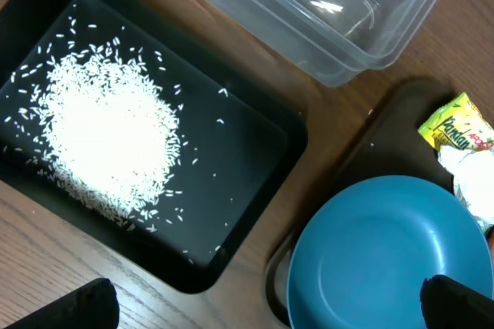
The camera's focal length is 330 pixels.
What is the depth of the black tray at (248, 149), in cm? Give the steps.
Physical span ~ 20.5 cm
Opposite edges: (58, 214), (180, 31)
Span in pixels = sqrt((180 - 58)**2 + (214 - 31)**2) = 220 px
Depth = focal length * physical span / span in pixels = 330 * 20.5 / 220 = 30.8 cm
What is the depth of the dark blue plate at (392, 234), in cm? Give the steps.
Physical span ~ 19.2 cm
Opposite edges: (290, 268), (492, 266)
Span in pixels = sqrt((492 - 290)**2 + (268 - 266)**2) = 202 px
Depth = focal length * physical span / span in pixels = 330 * 19.2 / 202 = 31.4 cm
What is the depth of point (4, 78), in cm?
29.4
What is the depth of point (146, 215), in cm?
31.0
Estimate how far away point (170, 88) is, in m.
0.315
